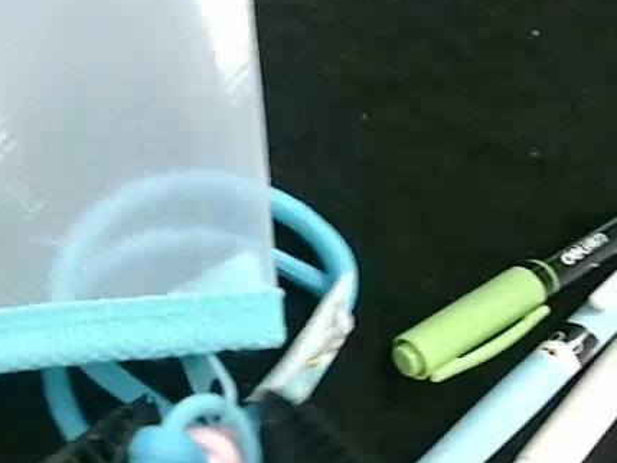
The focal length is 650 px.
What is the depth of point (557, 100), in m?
0.179
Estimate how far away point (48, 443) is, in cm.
14.7
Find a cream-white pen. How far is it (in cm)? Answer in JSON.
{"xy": [581, 419], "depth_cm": 16.9}
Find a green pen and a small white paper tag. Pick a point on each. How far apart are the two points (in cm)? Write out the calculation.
Green pen: pixel (460, 338), depth ≈ 15.7 cm
Small white paper tag: pixel (293, 378), depth ≈ 14.6 cm
Offset across the image ≈ 4.2 cm
Depth offset = 15.7 - 14.6 = 1.1 cm
Distance = √(offset across the image² + depth offset²) = √(4.2² + 1.1²) = 4.3 cm
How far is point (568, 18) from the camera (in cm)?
18.0
